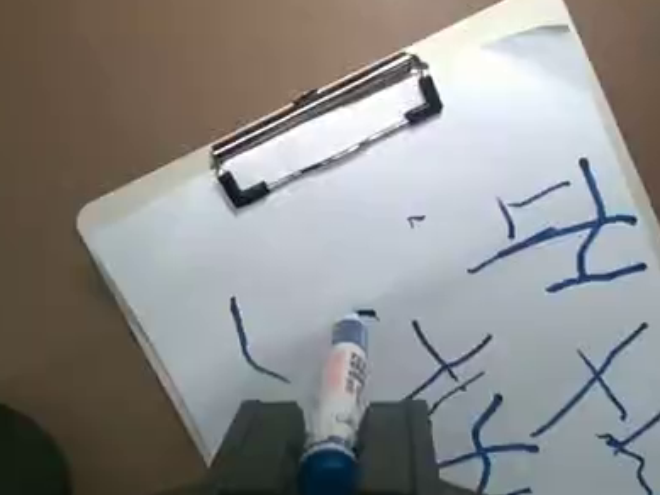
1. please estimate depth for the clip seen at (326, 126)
10.5 inches.
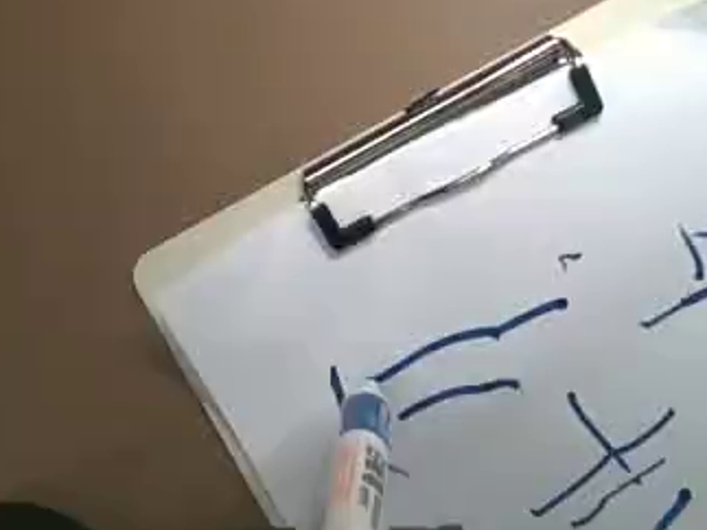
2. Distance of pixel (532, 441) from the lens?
10.7 inches.
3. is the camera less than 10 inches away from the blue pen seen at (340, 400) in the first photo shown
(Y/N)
Y.
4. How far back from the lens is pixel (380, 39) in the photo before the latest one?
10.5 inches.
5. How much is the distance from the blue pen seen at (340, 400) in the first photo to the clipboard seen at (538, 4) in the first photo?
7.5 inches.
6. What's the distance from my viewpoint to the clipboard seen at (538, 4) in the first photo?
10.2 inches.
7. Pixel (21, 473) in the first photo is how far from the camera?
10.7 inches.
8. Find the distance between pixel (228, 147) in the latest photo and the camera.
10.9 inches.
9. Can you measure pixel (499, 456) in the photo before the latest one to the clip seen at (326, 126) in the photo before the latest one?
6.4 inches.
